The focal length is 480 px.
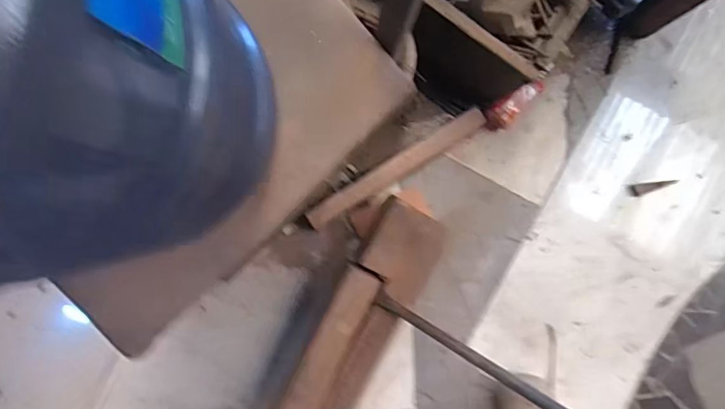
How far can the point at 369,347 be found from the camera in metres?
0.843

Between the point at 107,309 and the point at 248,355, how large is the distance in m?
0.525

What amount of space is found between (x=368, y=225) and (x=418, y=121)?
226mm

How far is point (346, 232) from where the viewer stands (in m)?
0.943

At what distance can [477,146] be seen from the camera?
0.946 metres

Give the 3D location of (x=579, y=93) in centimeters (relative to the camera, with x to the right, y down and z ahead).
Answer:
(43.8, -22.3, 93.9)

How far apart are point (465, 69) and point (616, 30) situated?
33.2cm

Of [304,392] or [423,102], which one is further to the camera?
[423,102]

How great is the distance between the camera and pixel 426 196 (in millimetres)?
927

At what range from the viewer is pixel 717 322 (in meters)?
0.932

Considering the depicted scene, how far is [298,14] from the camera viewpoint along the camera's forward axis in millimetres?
478

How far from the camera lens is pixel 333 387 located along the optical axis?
835mm

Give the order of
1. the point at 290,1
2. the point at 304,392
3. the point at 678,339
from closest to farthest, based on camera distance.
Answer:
1. the point at 290,1
2. the point at 304,392
3. the point at 678,339

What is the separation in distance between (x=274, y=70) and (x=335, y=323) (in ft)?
1.639

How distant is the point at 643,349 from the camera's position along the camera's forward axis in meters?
0.926

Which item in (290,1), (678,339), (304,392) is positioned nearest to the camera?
(290,1)

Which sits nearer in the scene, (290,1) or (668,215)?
(290,1)

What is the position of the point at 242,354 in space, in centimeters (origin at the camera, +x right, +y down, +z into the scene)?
(-23.9, 30.0, 96.9)

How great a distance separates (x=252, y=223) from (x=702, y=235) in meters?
0.909

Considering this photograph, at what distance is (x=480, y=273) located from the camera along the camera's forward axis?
94.2cm

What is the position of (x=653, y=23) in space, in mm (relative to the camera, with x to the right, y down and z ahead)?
(552, -342, 877)

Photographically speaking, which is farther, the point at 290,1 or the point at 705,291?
the point at 705,291

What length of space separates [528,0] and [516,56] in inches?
3.03
